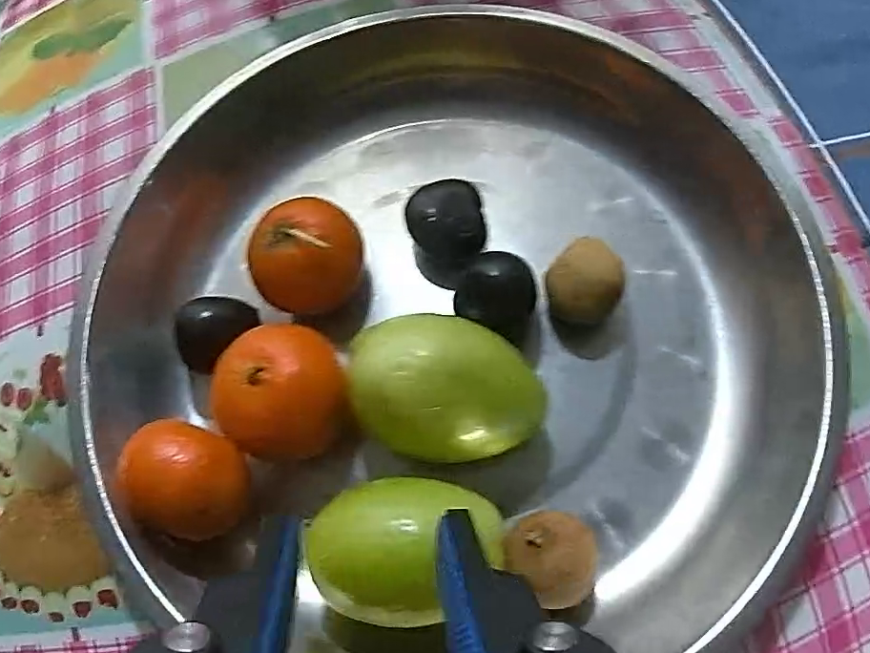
line length the green fruit at x=437, y=387 to the small round brown fruit at x=553, y=550 - 5 centimetres
camera range to the small round brown fruit at x=553, y=550 - 13 centimetres
width of the green fruit at x=437, y=387 in scene - 5 centimetres
viewer distance to the green fruit at x=437, y=387 - 14 centimetres
the metal bowl at x=691, y=434 depth (from camera) - 15 centimetres
